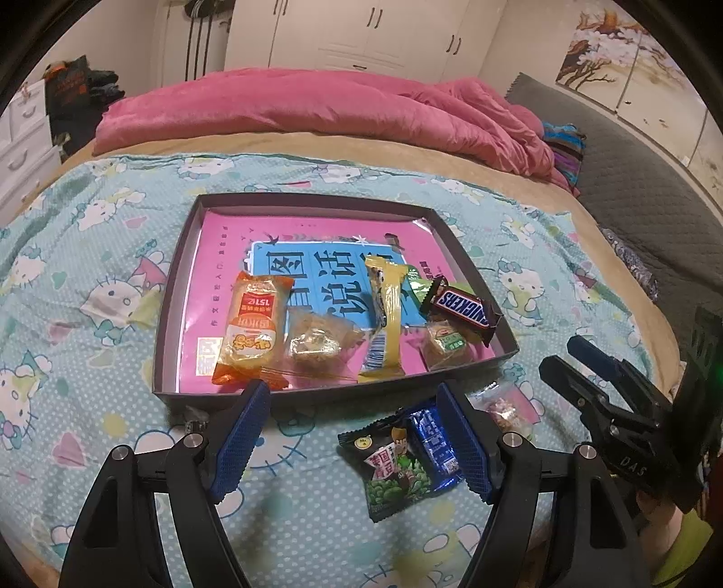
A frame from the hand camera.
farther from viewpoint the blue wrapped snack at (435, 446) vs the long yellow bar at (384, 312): long yellow bar
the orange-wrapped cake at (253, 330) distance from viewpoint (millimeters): 186
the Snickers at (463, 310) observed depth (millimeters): 226
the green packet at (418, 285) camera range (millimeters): 290
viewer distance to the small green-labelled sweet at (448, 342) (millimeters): 219
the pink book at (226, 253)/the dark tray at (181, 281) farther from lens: pink book
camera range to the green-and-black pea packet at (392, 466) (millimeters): 160
